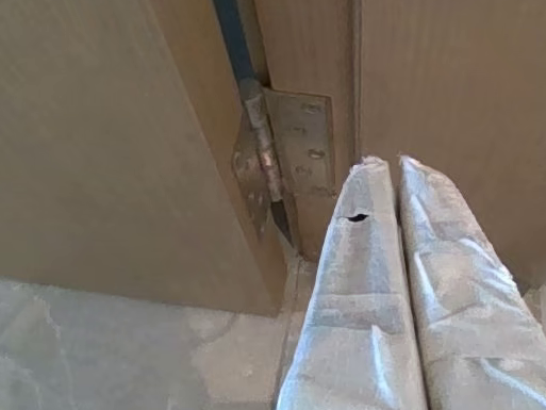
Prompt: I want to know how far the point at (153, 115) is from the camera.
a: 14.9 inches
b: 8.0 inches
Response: a

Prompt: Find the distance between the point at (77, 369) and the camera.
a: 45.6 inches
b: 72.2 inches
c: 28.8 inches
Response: c

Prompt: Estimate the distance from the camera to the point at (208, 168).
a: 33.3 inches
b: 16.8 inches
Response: b

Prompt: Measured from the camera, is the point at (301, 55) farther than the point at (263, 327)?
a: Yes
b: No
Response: b

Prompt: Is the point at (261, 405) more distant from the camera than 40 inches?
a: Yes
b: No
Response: b

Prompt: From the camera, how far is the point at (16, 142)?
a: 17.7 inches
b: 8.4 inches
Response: a

